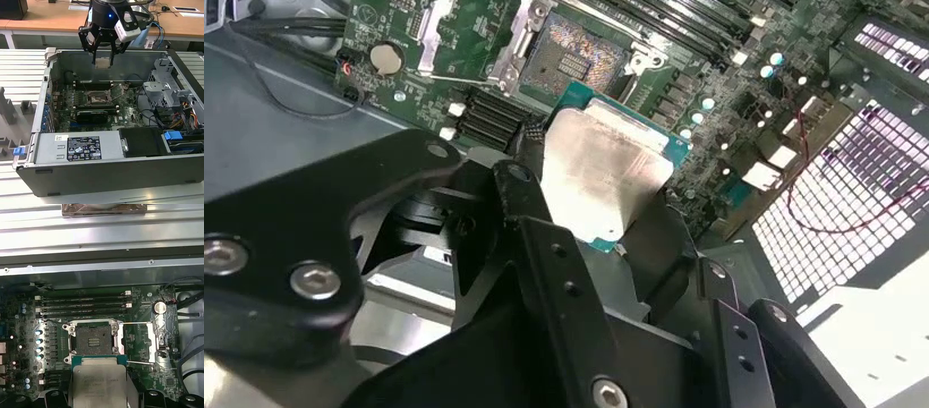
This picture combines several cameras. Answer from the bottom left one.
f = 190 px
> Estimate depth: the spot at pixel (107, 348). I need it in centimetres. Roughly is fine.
It's about 32 centimetres away.
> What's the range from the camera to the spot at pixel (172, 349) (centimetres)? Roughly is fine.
Maybe 33 centimetres.
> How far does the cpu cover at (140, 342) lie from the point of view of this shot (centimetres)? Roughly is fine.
Roughly 33 centimetres from the viewpoint.
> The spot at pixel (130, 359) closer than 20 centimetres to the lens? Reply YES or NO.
NO
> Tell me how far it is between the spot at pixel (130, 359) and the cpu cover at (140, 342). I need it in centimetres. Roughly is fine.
Roughly 3 centimetres in a straight line.
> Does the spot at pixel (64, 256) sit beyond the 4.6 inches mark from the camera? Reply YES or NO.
YES
